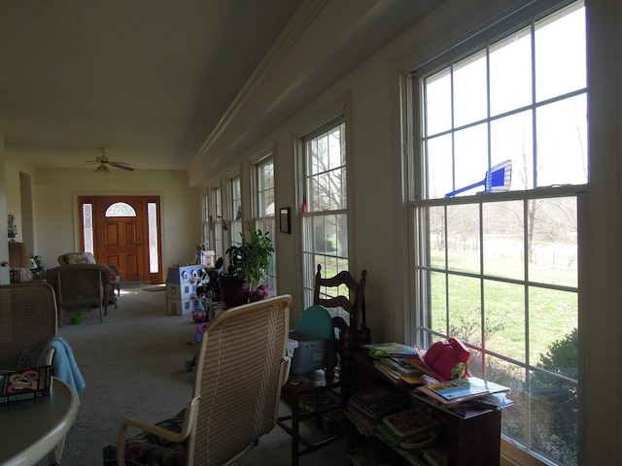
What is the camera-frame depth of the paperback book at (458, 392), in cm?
144.8
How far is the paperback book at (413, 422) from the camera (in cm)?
173.3
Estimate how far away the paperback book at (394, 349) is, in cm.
192.3
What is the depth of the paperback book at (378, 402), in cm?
195.5
